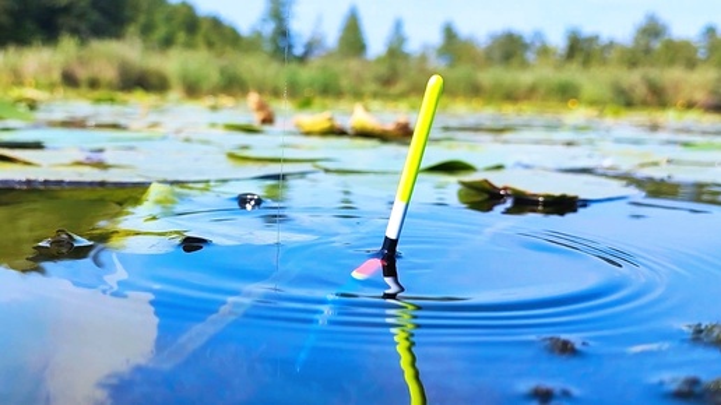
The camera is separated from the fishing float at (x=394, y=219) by 60.9 centimeters.
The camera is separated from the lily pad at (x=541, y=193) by 89.5 centimeters.
